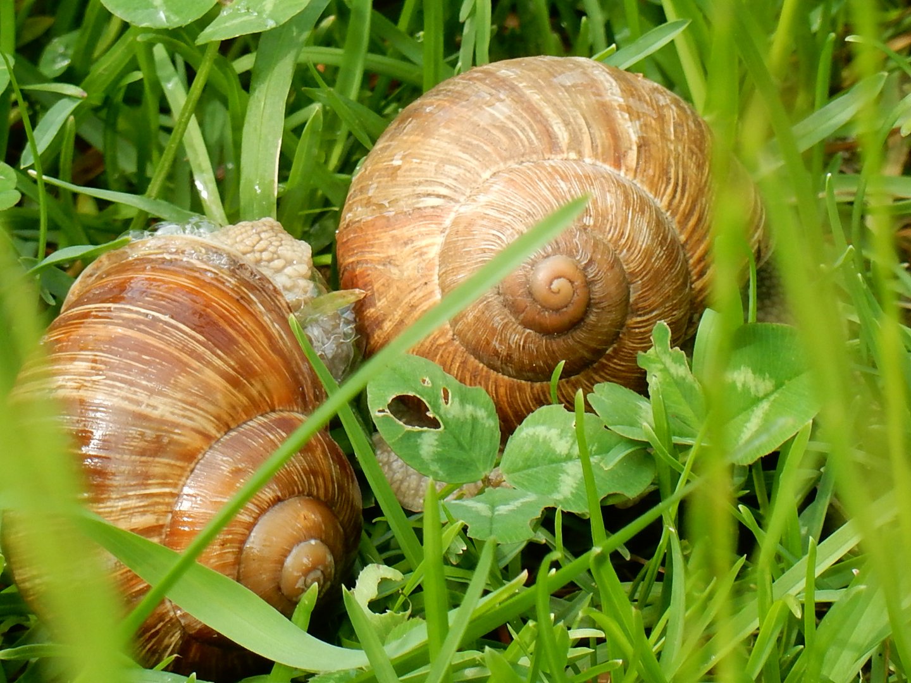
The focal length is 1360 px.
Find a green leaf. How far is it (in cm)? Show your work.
Pixel: (225, 604)
Endpoints: (86, 525), (353, 668)
Size in pixels = √((353 - 86)² + (668 - 525)²) = 303 px
True size ≈ 2.6 cm
Depth = focal length · true size / size in pixels = 1360 · 2.6 / 303 = 11.7 cm
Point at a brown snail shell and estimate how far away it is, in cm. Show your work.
Pixel: (517, 184)
Endpoints: (338, 260), (749, 191)
Size in pixels = √((749 - 338)² + (260 - 191)²) = 417 px
True size ≈ 4.5 cm
Depth = focal length · true size / size in pixels = 1360 · 4.5 / 417 = 14.7 cm
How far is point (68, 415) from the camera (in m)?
0.128
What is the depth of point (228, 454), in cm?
13.1
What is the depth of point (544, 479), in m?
0.134
